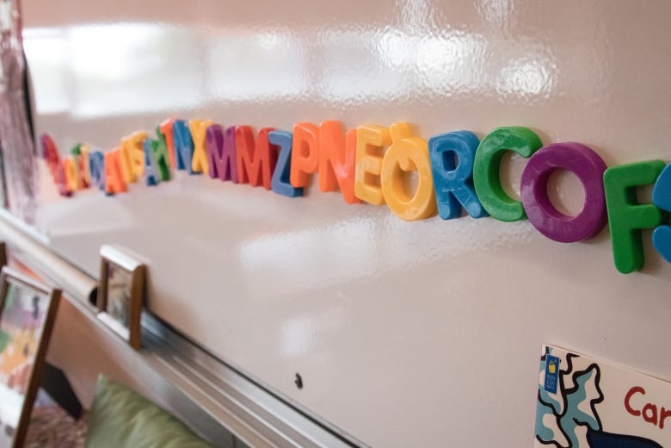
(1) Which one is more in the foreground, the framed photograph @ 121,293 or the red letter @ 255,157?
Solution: red letter
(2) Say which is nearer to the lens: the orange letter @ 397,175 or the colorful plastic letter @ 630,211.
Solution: colorful plastic letter
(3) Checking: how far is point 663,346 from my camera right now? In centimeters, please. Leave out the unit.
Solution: 60.7
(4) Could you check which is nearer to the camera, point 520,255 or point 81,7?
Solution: point 520,255
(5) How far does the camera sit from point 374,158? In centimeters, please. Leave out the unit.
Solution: 74.2
